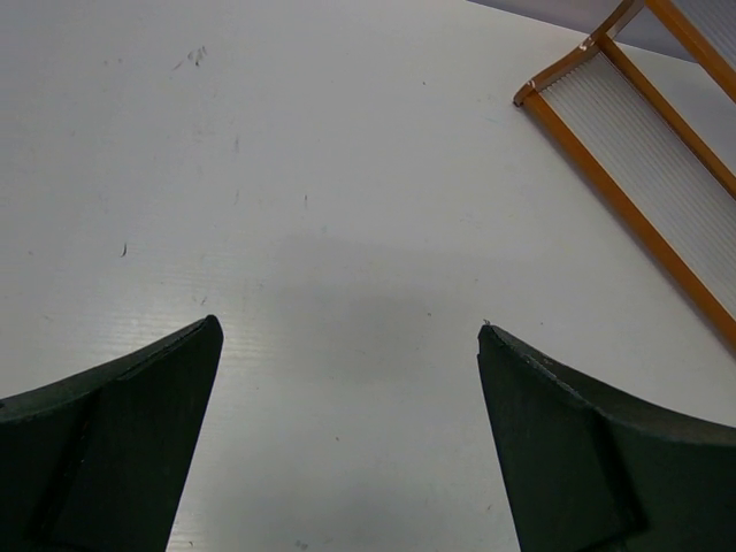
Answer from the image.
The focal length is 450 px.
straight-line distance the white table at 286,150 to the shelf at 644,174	17 inches.
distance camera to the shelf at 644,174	22 inches.
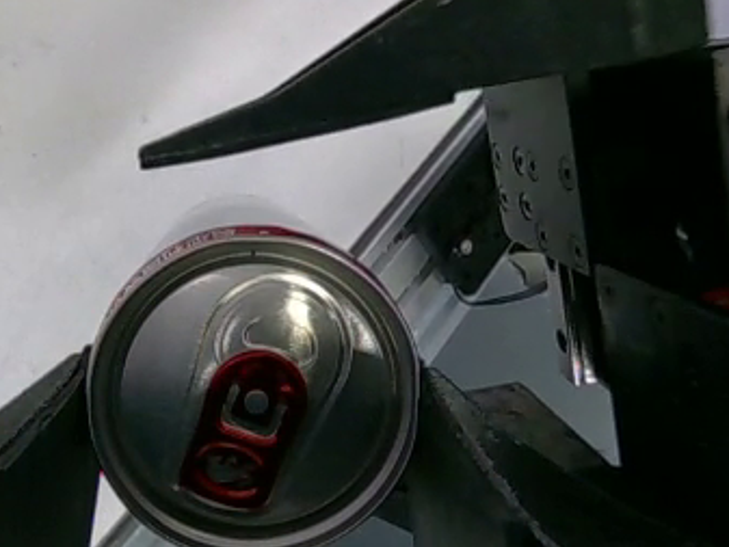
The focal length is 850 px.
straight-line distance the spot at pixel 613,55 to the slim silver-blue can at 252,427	3 inches.
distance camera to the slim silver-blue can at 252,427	5 inches.
